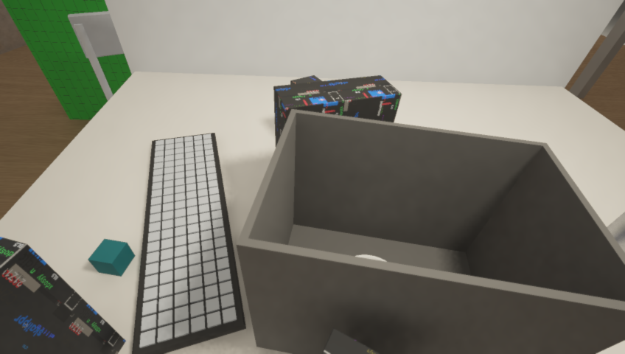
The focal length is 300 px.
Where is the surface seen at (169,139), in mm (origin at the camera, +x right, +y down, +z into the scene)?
(-304, -79, 637)

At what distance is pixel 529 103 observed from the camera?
2.933 ft

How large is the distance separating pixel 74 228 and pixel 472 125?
0.885m

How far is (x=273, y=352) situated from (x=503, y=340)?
251 mm

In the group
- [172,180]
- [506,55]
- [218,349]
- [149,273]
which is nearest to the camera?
[218,349]

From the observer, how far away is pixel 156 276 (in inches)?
16.25

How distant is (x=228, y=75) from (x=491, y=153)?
0.781 meters

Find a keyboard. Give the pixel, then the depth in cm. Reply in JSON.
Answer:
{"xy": [186, 251], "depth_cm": 44.4}

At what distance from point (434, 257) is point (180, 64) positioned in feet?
2.800

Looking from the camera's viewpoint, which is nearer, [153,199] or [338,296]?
[338,296]

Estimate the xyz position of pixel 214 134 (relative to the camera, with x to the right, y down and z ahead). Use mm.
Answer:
(-219, -94, 665)

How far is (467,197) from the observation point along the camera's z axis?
1.342ft

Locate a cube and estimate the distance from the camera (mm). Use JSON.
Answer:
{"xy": [112, 257], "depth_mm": 410}

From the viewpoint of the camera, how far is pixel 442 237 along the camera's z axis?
1.552ft

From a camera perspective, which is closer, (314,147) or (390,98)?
(314,147)

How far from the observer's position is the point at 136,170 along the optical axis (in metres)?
0.587

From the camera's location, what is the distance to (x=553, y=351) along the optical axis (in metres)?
0.257

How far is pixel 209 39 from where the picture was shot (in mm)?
844

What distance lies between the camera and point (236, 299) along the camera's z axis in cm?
39.9
